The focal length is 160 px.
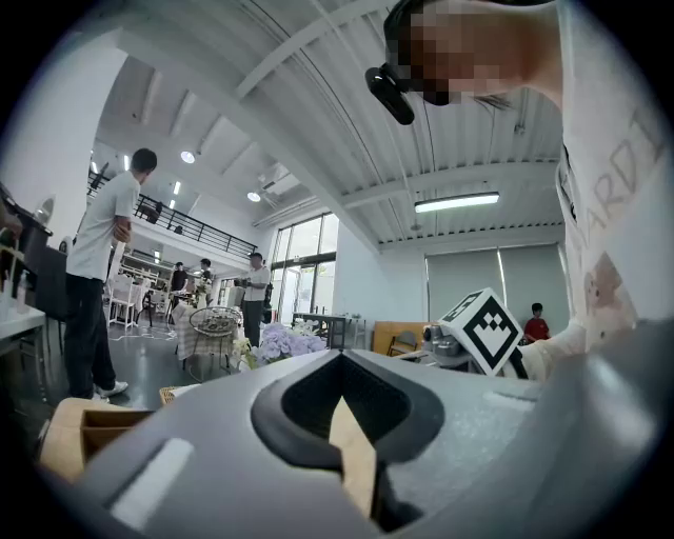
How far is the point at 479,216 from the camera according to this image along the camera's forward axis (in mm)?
2305

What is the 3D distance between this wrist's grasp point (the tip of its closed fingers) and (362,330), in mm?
3516

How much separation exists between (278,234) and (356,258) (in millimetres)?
4135

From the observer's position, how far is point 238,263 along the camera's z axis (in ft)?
20.00

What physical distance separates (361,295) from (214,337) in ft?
10.38

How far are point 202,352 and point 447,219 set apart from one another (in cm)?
421.0

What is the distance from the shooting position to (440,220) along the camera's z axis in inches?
105.10

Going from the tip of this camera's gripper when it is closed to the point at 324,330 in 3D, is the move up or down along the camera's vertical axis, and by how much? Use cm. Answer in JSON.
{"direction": "down", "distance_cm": 109.5}

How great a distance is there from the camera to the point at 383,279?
374.9cm

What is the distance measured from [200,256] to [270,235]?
9.698ft

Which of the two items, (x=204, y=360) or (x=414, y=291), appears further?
(x=414, y=291)

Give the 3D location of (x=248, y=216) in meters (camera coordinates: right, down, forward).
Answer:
(-4.021, -2.433, 6.402)

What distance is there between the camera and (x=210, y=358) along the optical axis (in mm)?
1602

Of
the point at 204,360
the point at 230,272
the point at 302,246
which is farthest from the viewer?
the point at 230,272

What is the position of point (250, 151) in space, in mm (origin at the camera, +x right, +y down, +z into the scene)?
(-2783, -3807, 3988)

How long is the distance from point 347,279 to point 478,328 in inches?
162.24

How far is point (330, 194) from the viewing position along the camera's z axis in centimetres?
203.3

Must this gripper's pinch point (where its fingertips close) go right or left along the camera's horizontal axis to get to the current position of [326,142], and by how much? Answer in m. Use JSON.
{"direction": "left", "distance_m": 0.127}

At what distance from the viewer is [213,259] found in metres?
5.24

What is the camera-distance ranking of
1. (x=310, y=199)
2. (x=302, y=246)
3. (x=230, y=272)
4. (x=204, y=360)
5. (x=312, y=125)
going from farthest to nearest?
1. (x=230, y=272)
2. (x=302, y=246)
3. (x=310, y=199)
4. (x=204, y=360)
5. (x=312, y=125)

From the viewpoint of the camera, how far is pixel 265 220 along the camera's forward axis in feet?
20.96

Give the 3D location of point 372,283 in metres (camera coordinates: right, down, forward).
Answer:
(0.852, 0.329, 3.858)

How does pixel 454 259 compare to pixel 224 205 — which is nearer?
pixel 454 259

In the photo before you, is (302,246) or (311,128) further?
(302,246)

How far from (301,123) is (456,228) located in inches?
131.06

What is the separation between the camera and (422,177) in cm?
174.6

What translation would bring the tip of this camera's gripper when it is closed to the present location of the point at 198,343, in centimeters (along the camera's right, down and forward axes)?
(-146.3, 71.6, 115.3)
